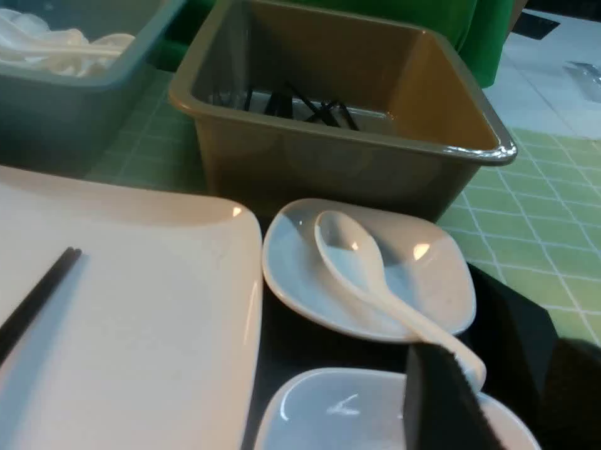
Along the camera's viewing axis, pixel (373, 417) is twenty-six centimetres out.
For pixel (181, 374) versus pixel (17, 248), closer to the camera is pixel (181, 374).
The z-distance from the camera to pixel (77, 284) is thirty-one centimetres.
